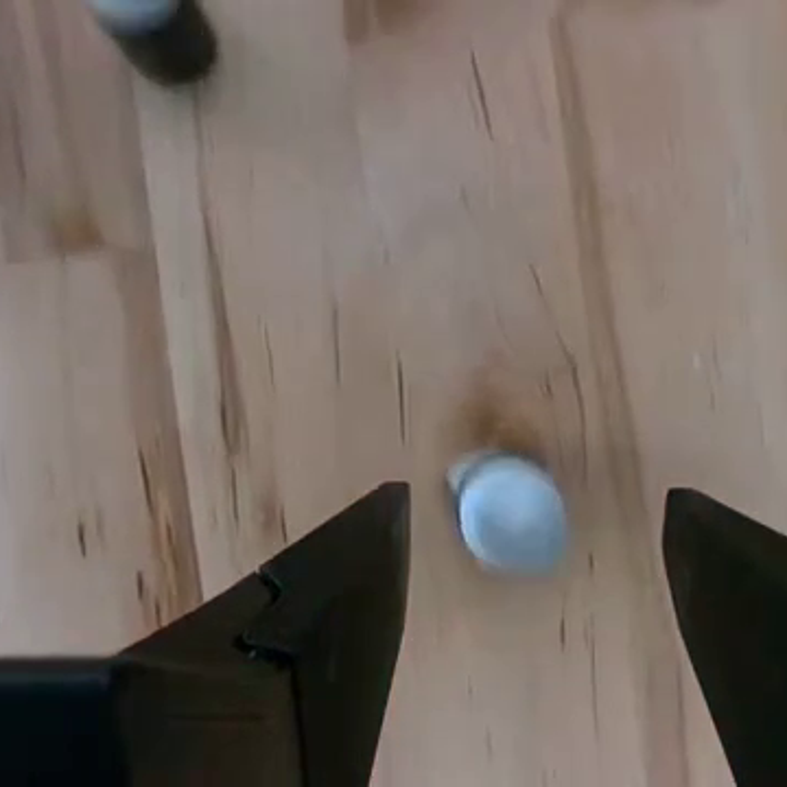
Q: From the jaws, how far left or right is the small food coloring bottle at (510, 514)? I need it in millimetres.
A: left: 7 millimeters
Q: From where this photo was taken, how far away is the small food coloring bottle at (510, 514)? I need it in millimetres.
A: 113 millimeters
